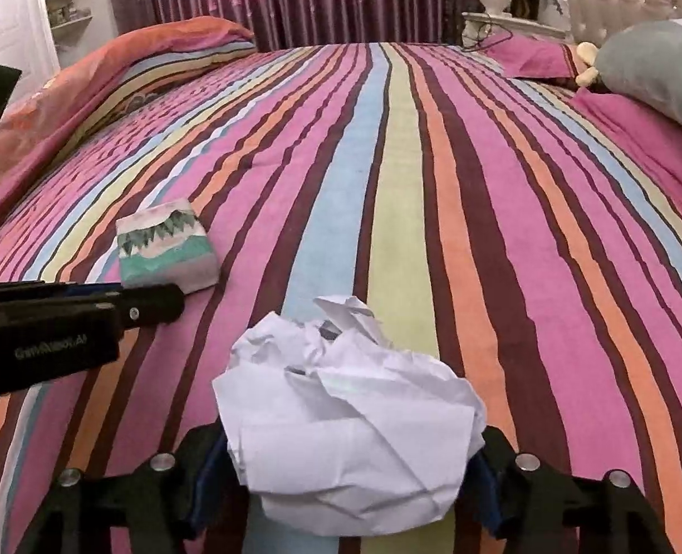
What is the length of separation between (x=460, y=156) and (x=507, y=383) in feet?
0.660

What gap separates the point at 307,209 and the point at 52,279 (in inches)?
8.43

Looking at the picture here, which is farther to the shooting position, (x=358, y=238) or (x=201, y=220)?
(x=201, y=220)

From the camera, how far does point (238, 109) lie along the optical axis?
41.9 centimetres

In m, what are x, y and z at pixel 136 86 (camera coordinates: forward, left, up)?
(0.615, 0.484, 0.468)

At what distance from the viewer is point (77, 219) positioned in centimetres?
26.3

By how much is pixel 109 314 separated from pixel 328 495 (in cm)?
8.2

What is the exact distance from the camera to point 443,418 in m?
0.073

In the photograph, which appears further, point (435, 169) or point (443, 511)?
point (435, 169)

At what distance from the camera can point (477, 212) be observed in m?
0.201

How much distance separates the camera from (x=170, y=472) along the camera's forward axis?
0.066 metres

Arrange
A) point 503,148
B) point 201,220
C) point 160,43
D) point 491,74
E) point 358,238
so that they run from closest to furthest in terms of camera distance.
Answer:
point 358,238 < point 201,220 < point 503,148 < point 491,74 < point 160,43

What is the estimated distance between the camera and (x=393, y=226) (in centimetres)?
19.4

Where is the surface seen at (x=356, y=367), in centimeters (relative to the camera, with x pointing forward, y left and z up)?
(8.2, -0.4, -2.2)

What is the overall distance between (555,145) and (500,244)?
204mm

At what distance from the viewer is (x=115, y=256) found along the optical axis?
20.6 centimetres

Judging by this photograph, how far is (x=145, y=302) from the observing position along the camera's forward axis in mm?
134

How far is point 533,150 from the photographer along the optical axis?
269mm

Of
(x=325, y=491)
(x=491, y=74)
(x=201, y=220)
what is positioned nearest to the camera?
(x=325, y=491)

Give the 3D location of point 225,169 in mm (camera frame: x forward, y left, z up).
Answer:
(275, 100, 94)

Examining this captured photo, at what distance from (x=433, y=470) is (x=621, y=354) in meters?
0.125

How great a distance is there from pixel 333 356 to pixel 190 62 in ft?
3.421

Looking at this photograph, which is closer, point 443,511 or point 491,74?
point 443,511
